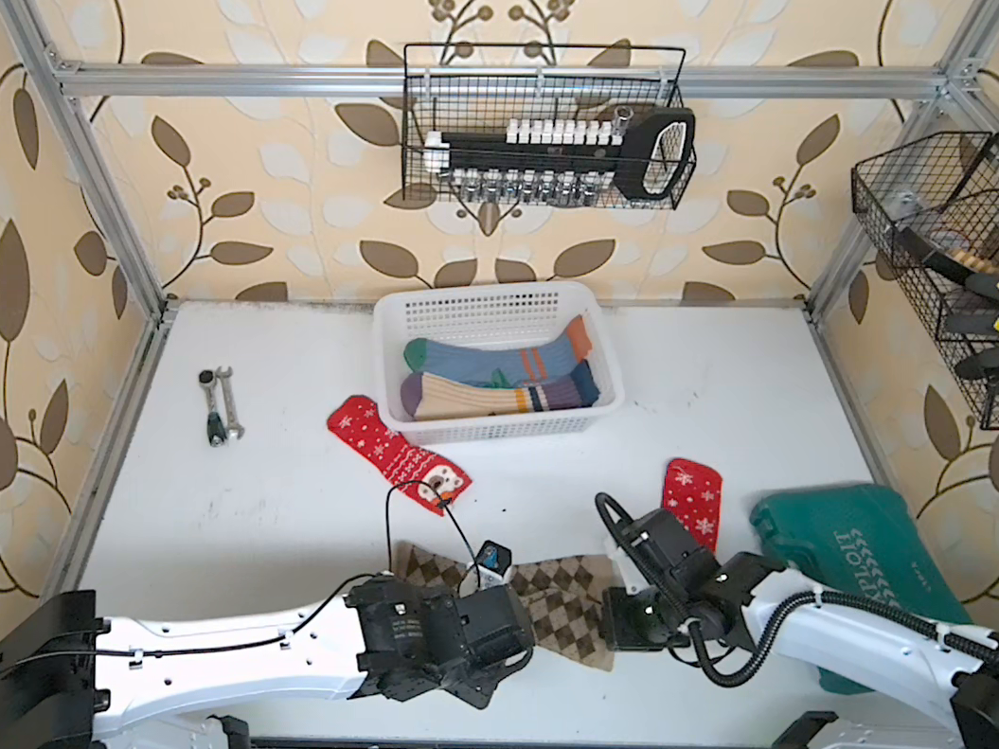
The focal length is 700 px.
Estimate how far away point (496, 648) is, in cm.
57.4
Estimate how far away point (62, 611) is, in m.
0.444
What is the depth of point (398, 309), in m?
1.114
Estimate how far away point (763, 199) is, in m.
1.105
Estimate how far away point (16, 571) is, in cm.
88.2
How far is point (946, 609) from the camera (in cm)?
83.6
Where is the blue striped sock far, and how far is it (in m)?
(572, 344), 1.101 m
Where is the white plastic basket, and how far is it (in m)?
(453, 363), 1.125 m
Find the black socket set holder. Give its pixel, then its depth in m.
(651, 150), 0.852 m
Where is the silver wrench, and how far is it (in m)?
(223, 375), 1.131 m
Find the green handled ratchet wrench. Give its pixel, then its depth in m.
(218, 433), 1.046 m
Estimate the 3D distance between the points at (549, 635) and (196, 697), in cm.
51.4
